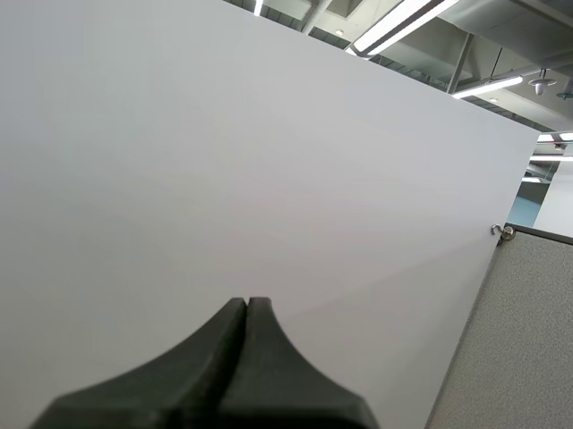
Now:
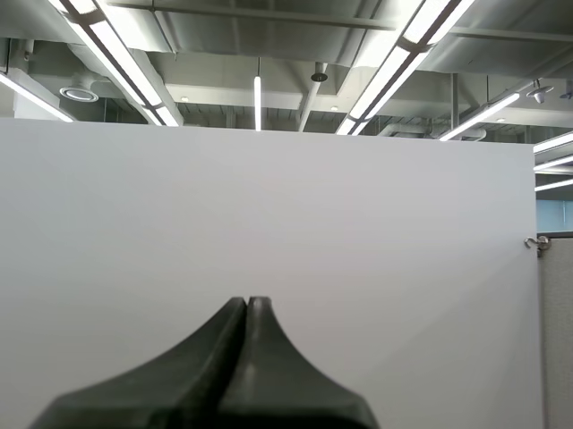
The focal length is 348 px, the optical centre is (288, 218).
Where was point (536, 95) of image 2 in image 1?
[537, 85]
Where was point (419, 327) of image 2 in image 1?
[364, 283]
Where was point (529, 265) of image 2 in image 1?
[486, 252]
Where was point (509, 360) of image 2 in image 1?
[434, 331]
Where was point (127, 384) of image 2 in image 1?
on the gripper
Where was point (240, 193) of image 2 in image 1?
[216, 87]
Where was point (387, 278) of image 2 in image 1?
[349, 227]
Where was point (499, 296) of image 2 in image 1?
[448, 272]
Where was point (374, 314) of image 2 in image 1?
[325, 259]
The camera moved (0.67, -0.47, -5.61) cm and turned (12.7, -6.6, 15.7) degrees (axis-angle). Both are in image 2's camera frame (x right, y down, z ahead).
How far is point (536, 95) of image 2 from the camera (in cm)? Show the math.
Match in image 1: (537, 85)
Lens distortion: small
With the camera's turn undone = (537, 85) rotated by (-12.7, 6.6, -15.7) degrees = (542, 93)
Disparity in x = 542 - 536 = 6 px, too small to triangulate
Estimated depth ≈ 295.8 cm
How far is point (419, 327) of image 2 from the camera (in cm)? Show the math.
Match in image 1: (364, 283)
Lens distortion: small
With the camera's turn undone = (364, 283) rotated by (-12.7, 6.6, -15.7) degrees = (441, 339)
Disparity in x = 441 - 419 = 22 px
Pixels from centre = 441 - 288 = 153 px
Depth = (focal length × move right - pixels from centre × move ahead) / disparity = (348 × 0.67 - 153 × (-5.61)) / 22 = (233.16 - (-858.33)) / 22 = 1091.49 / 22 = 49.6 cm
